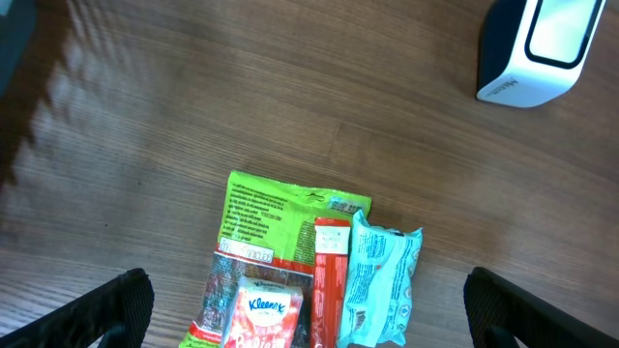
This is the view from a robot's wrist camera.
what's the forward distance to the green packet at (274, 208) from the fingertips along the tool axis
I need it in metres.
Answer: approx. 0.173 metres
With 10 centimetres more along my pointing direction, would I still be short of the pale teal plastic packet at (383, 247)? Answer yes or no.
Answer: yes
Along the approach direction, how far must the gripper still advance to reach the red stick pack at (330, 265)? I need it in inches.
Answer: approx. 5.8 inches
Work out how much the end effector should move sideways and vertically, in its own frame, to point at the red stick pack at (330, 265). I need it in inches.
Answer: 0.7 inches right and 4.9 inches down
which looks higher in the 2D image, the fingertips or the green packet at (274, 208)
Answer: the green packet at (274, 208)
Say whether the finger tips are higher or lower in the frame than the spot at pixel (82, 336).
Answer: higher
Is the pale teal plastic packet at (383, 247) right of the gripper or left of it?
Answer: right
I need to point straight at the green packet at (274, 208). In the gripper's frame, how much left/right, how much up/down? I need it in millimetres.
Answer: 32 millimetres left and 81 millimetres down
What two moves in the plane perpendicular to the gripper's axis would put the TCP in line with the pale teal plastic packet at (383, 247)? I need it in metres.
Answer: 0.068 metres right and 0.115 metres down
